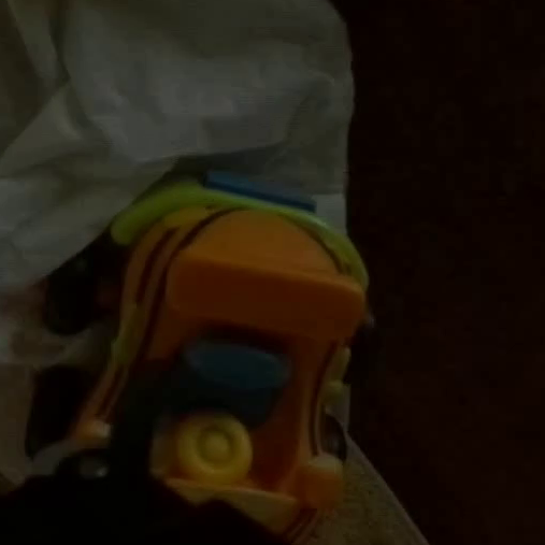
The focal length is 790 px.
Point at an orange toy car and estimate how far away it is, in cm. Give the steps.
Position in the image: (204, 403)
Edges: (52, 328), (347, 370)
Size in pixels = sqrt((347 - 52)^2 + (370 - 328)^2) = 298 px
True size ≈ 8.1 cm
Distance = focal length * true size / size in pixels = 790 * 8.1 / 298 = 21.5 cm
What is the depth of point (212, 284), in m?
0.183
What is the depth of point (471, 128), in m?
0.236
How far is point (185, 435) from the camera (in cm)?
20.0
